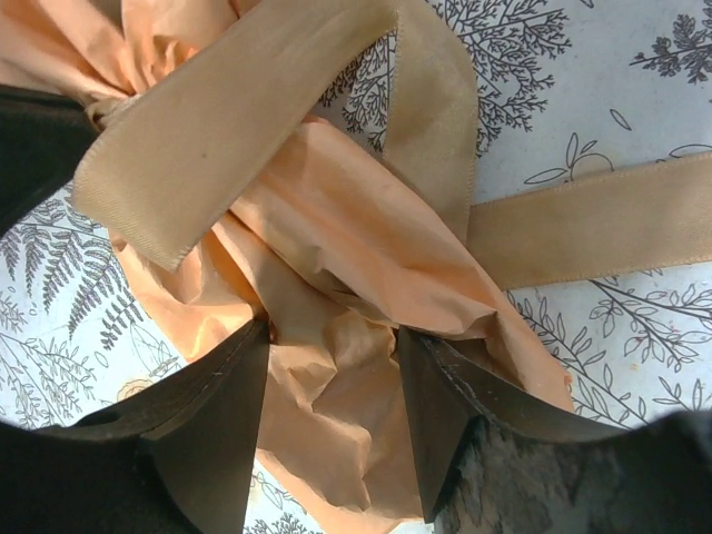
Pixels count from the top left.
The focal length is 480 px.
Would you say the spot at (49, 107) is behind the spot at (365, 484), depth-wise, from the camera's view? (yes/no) No.
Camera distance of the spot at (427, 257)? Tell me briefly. The range from the camera to the spot at (427, 257) is 131 millimetres.
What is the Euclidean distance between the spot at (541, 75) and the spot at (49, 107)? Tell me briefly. Going straight from the spot at (541, 75) to the spot at (49, 107) covers 122 millimetres.
